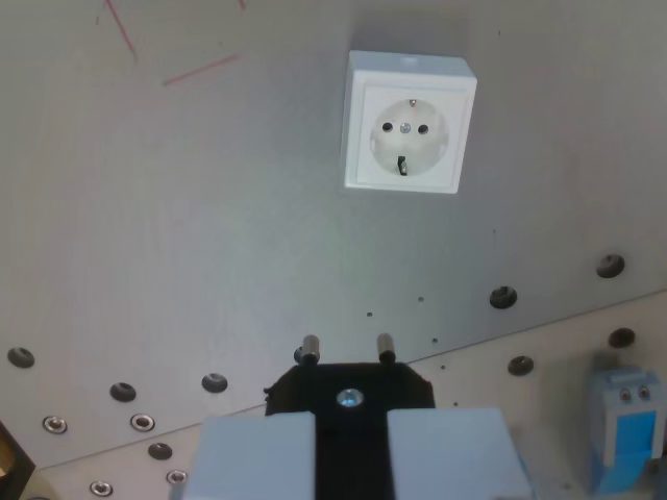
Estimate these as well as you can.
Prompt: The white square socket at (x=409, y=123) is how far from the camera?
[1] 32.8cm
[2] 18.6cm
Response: [1] 32.8cm

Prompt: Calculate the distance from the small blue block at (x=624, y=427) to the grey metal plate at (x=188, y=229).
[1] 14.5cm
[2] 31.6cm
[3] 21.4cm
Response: [2] 31.6cm

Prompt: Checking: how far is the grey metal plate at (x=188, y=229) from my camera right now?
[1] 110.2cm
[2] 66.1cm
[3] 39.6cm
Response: [3] 39.6cm

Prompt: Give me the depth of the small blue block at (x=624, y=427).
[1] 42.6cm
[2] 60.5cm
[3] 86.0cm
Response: [1] 42.6cm

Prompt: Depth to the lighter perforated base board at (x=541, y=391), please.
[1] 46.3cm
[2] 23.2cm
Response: [1] 46.3cm

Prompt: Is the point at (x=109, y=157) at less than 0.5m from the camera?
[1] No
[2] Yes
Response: [2] Yes

